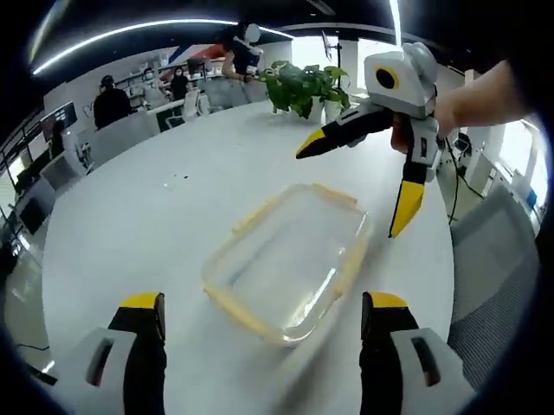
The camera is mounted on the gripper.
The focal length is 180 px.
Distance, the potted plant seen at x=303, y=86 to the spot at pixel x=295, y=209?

544 mm

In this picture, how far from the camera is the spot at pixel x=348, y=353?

136 mm

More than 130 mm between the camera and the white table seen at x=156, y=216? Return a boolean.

True

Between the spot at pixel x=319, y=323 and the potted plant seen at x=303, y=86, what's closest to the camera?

The spot at pixel x=319, y=323

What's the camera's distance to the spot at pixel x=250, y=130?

643 mm

